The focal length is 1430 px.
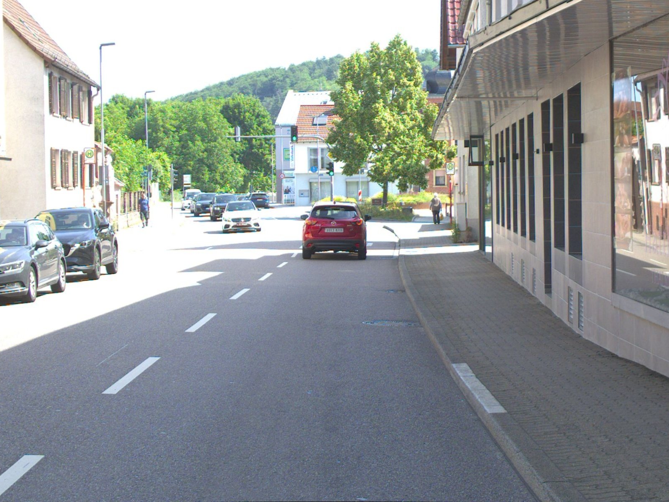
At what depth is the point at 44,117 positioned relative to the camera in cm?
4952

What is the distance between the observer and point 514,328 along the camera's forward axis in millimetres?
17011

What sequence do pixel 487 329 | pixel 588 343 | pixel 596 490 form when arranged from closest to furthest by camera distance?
pixel 596 490 → pixel 588 343 → pixel 487 329

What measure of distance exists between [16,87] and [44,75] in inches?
295

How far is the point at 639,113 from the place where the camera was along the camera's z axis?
12.5 meters

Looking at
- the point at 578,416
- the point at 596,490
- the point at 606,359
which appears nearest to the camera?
the point at 596,490

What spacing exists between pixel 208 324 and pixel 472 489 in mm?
10924

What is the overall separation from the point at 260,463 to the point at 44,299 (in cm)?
1685

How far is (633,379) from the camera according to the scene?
459 inches

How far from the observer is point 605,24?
37.3 feet

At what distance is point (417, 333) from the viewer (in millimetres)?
18071

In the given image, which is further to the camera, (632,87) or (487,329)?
(487,329)

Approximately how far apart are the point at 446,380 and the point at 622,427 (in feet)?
12.8

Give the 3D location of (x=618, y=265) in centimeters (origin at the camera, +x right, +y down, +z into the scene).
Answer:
(265, 13, 1337)

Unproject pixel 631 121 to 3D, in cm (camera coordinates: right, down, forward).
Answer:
(284, -123, 1366)

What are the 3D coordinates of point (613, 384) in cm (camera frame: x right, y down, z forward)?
(225, 107, 1157)

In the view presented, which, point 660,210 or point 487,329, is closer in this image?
point 660,210

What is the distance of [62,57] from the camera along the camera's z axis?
162ft

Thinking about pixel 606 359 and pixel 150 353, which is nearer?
pixel 606 359

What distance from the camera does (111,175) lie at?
62990 mm

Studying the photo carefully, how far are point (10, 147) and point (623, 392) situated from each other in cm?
3213

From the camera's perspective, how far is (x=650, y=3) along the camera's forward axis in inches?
391

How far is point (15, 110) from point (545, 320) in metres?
26.7
